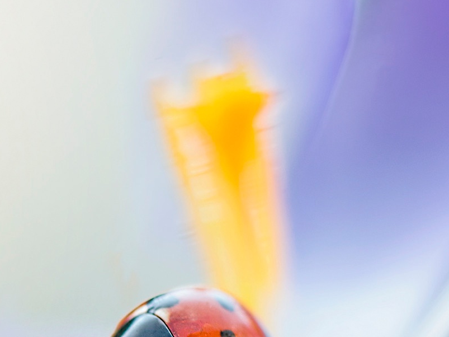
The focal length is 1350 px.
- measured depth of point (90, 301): 82 mm
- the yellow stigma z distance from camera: 65 mm
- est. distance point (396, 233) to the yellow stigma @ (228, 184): 10 mm
